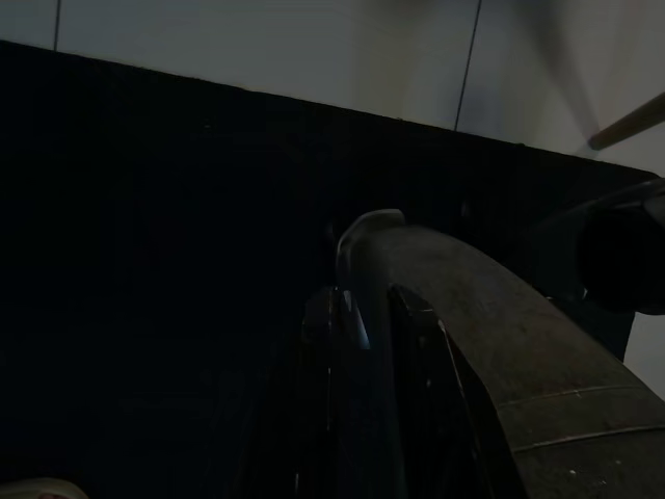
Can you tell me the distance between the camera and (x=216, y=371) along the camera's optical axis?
54.1 centimetres

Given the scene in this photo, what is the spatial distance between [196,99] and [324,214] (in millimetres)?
208

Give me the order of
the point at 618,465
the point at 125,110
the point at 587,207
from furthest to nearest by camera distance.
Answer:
the point at 125,110 → the point at 587,207 → the point at 618,465

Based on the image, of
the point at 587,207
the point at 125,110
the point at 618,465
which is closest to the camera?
the point at 618,465

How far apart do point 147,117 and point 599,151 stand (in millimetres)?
618

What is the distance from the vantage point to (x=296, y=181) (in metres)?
0.538

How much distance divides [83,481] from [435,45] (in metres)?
0.713

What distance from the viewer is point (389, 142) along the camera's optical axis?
55.3cm

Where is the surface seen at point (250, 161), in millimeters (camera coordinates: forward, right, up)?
(527, -105, 108)

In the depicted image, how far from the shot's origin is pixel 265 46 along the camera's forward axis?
0.516 metres

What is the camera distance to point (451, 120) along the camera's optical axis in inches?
22.33

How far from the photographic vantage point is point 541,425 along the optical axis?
10.1 cm

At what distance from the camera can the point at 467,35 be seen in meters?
0.559

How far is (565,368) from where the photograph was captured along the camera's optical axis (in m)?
0.115

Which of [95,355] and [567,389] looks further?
[95,355]

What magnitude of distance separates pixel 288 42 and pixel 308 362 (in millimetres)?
521

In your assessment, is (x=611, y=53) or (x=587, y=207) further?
(x=611, y=53)

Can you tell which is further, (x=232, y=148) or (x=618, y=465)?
(x=232, y=148)

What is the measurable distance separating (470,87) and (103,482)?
2.287 ft

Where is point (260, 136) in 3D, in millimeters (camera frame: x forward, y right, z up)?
(526, -93, 139)

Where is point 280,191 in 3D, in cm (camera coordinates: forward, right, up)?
(53.6, -7.0, 7.2)

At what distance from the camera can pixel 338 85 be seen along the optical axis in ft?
1.757

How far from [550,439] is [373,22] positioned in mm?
546
